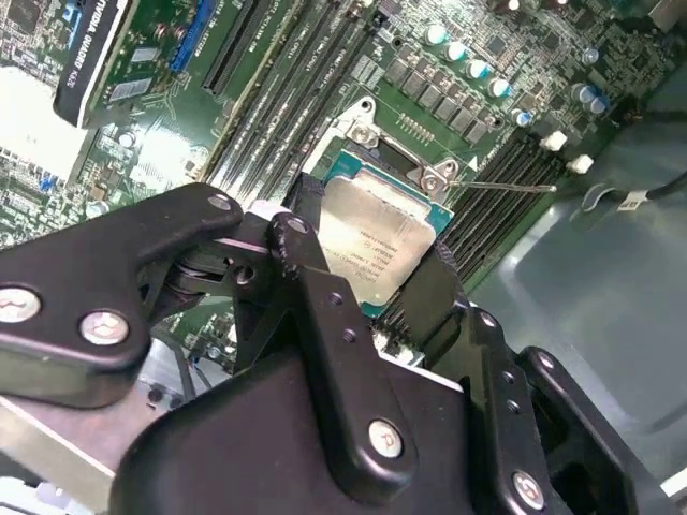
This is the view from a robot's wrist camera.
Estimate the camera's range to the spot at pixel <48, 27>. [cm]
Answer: I'd say 19.8 cm.
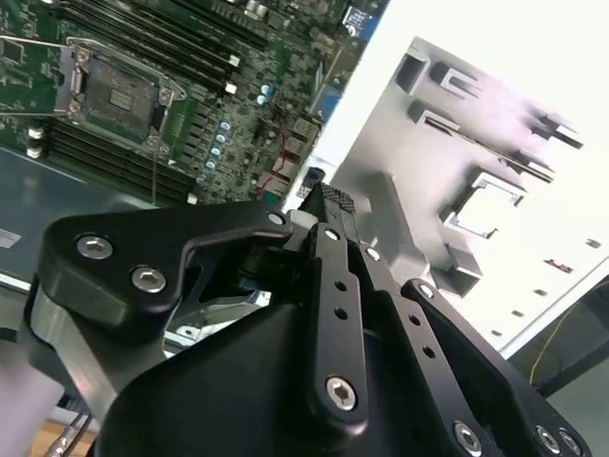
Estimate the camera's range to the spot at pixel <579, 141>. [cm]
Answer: I'd say 32.3 cm.
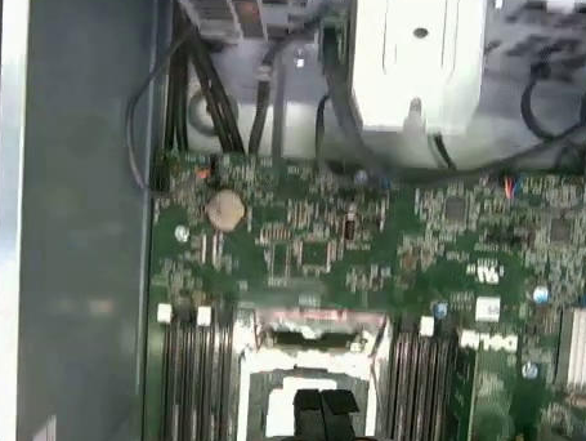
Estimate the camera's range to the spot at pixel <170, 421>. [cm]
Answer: I'd say 28.7 cm.
